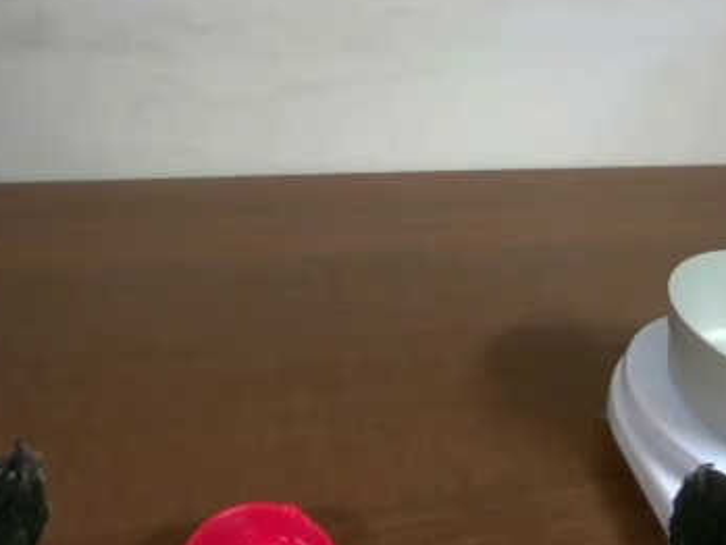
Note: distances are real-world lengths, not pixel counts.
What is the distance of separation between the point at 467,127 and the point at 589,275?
0.20 metres

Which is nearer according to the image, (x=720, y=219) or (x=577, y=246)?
(x=577, y=246)

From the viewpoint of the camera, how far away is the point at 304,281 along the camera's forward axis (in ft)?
1.53

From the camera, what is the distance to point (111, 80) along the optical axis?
560 millimetres

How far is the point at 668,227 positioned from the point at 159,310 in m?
0.41

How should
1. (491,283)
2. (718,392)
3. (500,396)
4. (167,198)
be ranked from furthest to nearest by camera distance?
1. (167,198)
2. (491,283)
3. (500,396)
4. (718,392)

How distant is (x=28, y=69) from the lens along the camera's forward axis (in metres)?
0.55

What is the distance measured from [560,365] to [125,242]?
1.053ft

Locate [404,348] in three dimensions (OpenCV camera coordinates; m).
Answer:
(0.025, 0.045, 0.405)

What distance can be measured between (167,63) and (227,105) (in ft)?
0.19

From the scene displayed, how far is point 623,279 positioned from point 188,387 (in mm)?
310

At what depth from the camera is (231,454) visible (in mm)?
329

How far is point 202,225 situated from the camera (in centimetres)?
53.1

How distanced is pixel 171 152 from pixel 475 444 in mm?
393

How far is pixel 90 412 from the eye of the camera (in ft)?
1.15

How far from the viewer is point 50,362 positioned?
38.3cm

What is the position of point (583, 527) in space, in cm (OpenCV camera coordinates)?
(9.8, 11.3, 30.0)

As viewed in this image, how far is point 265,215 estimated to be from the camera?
0.55 m

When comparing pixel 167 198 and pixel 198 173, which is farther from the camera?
pixel 198 173

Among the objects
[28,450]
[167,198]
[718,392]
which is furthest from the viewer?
[167,198]

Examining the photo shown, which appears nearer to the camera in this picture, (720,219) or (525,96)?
(720,219)

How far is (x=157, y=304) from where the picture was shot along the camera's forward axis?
43.6 cm

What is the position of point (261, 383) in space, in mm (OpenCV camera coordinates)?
(-56, 61, 375)
